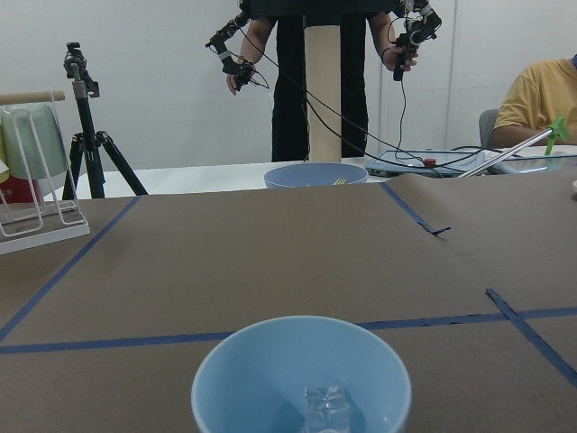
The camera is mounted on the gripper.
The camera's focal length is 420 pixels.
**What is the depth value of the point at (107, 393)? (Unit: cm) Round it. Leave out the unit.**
27

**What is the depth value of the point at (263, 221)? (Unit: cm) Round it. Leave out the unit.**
55

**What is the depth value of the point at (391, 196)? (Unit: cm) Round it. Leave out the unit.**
62

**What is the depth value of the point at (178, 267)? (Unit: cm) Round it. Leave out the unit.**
43

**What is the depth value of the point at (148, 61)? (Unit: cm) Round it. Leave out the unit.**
232

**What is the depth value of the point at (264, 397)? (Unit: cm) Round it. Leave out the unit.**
19

